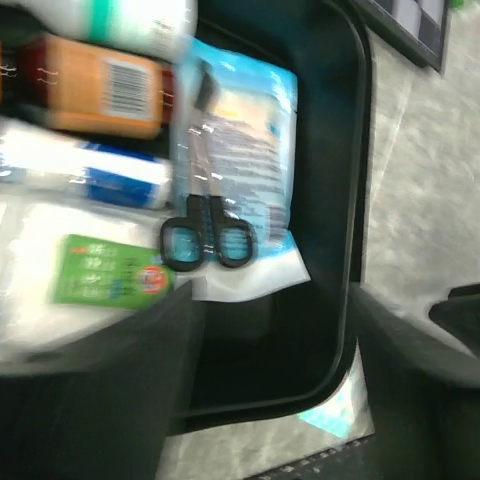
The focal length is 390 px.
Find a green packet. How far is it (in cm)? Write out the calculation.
Pixel: (102, 272)
Edge pixels: (110, 306), (120, 244)
Apparent size = sqrt((120 - 110)^2 + (306 - 244)^2) = 63 px
Physical size ≈ 3.3 cm
Distance = focal length * physical size / apparent size = 390 * 3.3 / 63 = 20.4 cm
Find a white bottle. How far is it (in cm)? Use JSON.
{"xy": [157, 29], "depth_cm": 21.3}
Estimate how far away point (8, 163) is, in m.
0.182
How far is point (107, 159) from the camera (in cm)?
20.4
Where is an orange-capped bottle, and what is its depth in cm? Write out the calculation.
Pixel: (91, 89)
Edge pixels: (58, 128), (78, 43)
Apparent size = sqrt((78 - 58)^2 + (128 - 43)^2) = 87 px
Physical size ≈ 4.3 cm
Distance = focal length * physical size / apparent size = 390 * 4.3 / 87 = 19.3 cm
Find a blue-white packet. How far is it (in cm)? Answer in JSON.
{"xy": [251, 119], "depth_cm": 27.9}
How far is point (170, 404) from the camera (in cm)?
10.7
